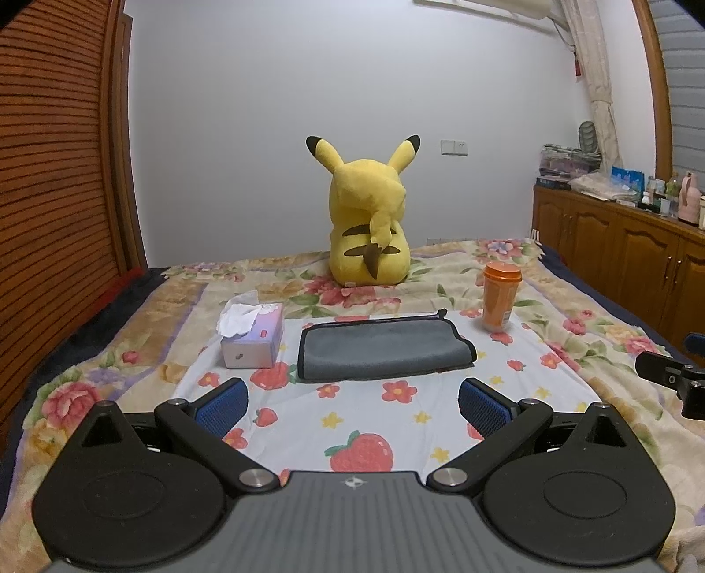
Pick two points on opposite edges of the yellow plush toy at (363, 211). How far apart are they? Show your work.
True size: about 35.9 cm
Edge pixels: (363, 159), (363, 285)
Apparent size = 285 - 159 = 126 px
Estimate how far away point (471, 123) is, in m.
1.675
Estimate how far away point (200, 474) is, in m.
0.056
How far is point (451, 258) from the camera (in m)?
1.114
